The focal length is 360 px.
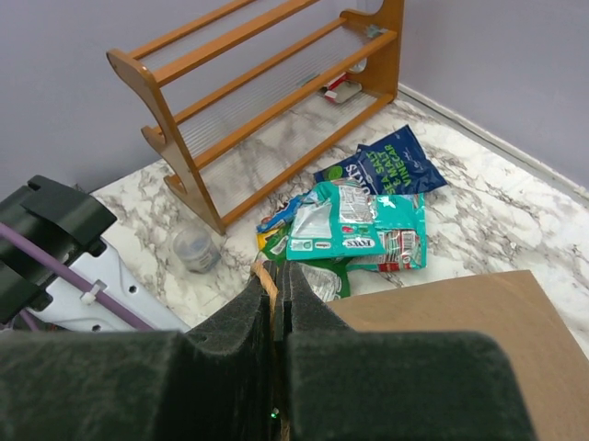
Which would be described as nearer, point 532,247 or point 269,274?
point 269,274

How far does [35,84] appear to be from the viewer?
62.5 cm

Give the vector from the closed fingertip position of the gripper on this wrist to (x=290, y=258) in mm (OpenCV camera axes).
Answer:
(-1, 30, 334)

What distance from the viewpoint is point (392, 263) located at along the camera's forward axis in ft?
1.733

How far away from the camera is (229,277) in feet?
1.884

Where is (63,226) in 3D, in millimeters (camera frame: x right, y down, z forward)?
(-151, 3, 232)

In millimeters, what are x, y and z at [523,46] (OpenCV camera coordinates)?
(358, -277, 564)

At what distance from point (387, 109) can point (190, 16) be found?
0.441 m

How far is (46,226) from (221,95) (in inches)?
17.39

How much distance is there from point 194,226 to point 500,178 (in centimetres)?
54.5

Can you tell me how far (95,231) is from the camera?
0.244 m

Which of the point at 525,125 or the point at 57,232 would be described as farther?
the point at 525,125

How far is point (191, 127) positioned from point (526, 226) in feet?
1.808

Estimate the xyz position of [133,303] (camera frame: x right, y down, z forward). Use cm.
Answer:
(-11.6, 5.8, 25.8)

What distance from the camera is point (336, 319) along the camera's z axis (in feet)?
0.283

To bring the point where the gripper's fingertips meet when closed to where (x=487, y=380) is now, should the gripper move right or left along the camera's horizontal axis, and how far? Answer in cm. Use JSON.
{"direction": "right", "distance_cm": 2.3}

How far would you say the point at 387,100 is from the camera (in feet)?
2.571

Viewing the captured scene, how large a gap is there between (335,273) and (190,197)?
0.290m

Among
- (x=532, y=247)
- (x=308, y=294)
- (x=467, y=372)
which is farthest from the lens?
(x=532, y=247)

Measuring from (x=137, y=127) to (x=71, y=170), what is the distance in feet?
0.542

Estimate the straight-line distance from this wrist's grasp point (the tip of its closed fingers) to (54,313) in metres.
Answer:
0.170

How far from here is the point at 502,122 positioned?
662mm

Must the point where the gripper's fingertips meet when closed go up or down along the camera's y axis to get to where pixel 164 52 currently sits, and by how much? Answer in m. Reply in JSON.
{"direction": "up", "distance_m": 0.239}

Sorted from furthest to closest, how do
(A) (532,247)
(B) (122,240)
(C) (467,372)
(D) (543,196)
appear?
(B) (122,240), (D) (543,196), (A) (532,247), (C) (467,372)

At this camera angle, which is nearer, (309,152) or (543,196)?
(543,196)

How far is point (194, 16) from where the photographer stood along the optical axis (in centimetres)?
68.6

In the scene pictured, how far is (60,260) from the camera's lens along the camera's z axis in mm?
236
